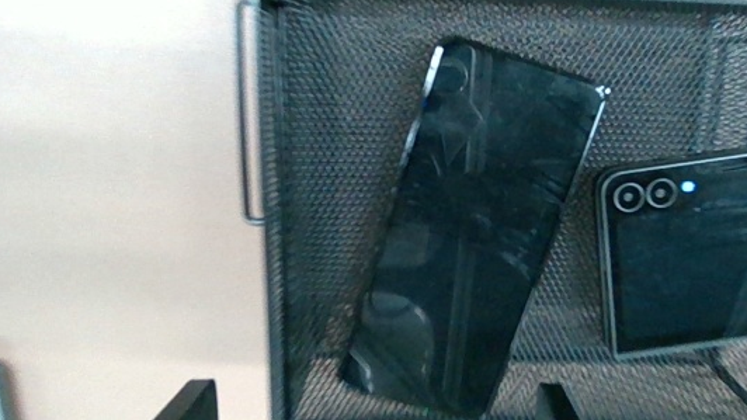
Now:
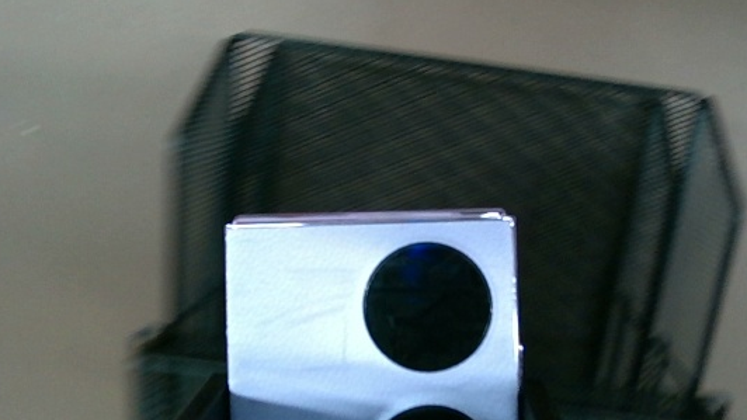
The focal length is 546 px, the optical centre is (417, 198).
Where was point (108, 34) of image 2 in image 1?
out of view
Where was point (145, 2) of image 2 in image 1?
out of view
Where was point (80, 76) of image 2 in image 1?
out of view
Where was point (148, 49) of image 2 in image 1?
out of view
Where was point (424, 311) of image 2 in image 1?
moved
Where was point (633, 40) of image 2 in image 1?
out of view
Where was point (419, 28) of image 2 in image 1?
out of view
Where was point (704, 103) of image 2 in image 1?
out of view
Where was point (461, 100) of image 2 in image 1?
out of view
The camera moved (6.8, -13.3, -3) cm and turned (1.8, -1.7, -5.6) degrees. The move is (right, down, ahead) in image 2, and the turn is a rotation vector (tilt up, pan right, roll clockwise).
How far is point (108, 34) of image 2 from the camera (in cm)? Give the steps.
In image 1: out of view, so can't triangulate
Depth by eye ≈ 34.3 cm
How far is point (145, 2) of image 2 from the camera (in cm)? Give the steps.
In image 1: out of view, so can't triangulate
Depth by eye ≈ 33.8 cm
